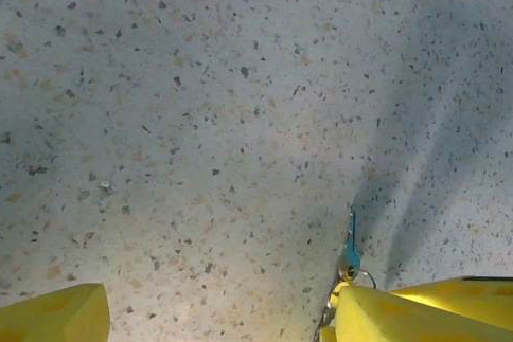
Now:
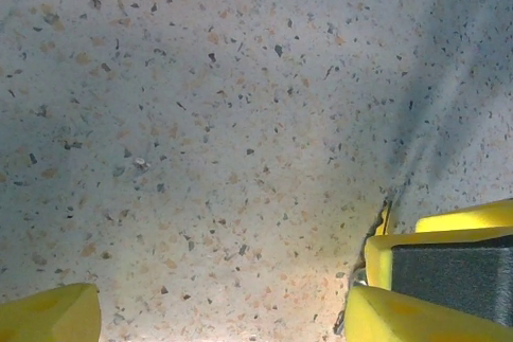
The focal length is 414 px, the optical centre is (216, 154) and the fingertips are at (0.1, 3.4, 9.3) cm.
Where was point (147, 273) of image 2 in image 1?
[112, 293]
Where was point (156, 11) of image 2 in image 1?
[121, 36]
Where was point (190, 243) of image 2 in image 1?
[155, 262]
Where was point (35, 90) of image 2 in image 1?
out of view
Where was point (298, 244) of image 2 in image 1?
[264, 260]
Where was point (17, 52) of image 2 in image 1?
out of view
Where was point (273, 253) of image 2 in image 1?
[240, 270]
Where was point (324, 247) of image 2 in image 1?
[291, 263]
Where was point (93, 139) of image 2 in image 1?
[58, 164]
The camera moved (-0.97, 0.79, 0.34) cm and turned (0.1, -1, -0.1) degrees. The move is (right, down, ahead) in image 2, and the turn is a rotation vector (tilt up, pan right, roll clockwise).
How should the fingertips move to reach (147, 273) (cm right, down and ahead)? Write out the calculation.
Match in image 1: (112, 293)
Lens distortion: small
With the camera's turn undone = (112, 293) rotated by (-0.1, 1, 0.1) degrees = (119, 293)
Shift in x = 119 - 147 = -28 px
Pixels from centre = 119 - 216 = -97 px
Depth = (focal length * move right - pixels from centre * move ahead) / shift = (414 * (-0.97) - (-97) * 0.34) / (-28) = (-401.58 - (-32.98)) / (-28) = -368.6 / (-28) = 13.2 cm
Right of the camera = (x - centre x) * depth / focal length = (147 - 216) * 13.2 / 414 = -2.2 cm
Down from the camera = (y - centre y) * depth / focal length = (273 - 154) * 13.2 / 414 = 3.8 cm
From the fingertips = (right, down, depth) - fingertips = (-2.2, 3.8, 13.2) - (0.1, 3.4, 9.3) = (-2.3, 0.4, 3.9) cm
Between the fingers? no
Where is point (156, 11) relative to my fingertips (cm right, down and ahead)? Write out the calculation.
Match in image 1: (121, 36)
Lens distortion: small
With the camera's turn undone = (121, 36) rotated by (-0.1, 1, 0.1) degrees = (129, 37)
Shift in x = 129 - 156 = -27 px
Pixels from centre = 129 - 216 = -87 px
Depth = (focal length * move right - pixels from centre * move ahead) / shift = (414 * (-0.97) - (-87) * 0.34) / (-27) = (-401.58 - (-29.58)) / (-27) = -372 / (-27) = 13.8 cm
Right of the camera = (x - centre x) * depth / focal length = (156 - 216) * 13.8 / 414 = -2.0 cm
Down from the camera = (y - centre y) * depth / focal length = (11 - 154) * 13.8 / 414 = -4.8 cm
From the fingertips = (right, down, depth) - fingertips = (-2.0, -4.8, 13.8) - (0.1, 3.4, 9.3) = (-2.1, -8.2, 4.5) cm
Between the fingers? no
